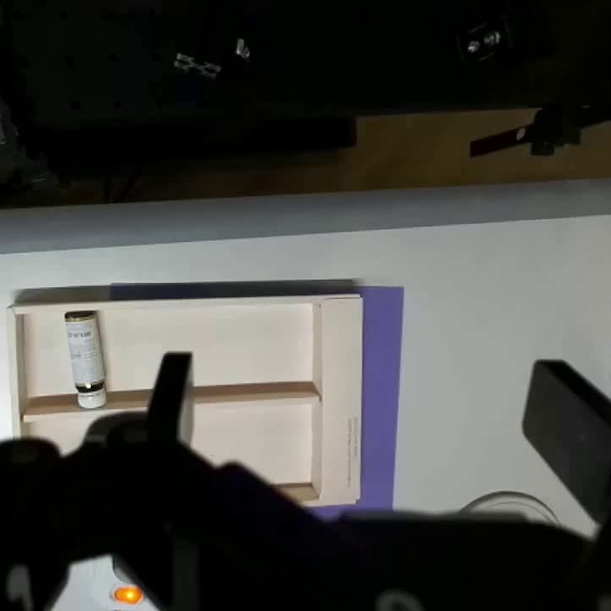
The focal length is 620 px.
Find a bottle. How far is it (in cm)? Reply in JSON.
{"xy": [83, 333], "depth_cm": 46.7}
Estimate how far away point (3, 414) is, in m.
0.487
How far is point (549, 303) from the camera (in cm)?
54.3
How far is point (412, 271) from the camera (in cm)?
51.8
